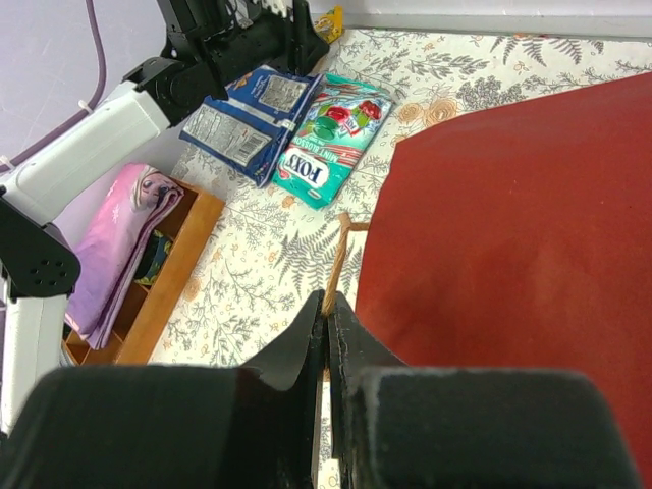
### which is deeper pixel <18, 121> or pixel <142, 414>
pixel <18, 121>

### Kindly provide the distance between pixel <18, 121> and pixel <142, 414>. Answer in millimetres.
797 mm

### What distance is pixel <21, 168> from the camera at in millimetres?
392 mm

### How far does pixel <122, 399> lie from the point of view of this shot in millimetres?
33 mm

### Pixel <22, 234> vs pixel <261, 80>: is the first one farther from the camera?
no

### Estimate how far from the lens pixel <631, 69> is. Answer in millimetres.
356 mm

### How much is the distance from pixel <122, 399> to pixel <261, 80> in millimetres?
696 mm

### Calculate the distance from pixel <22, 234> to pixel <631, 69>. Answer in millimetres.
600 mm

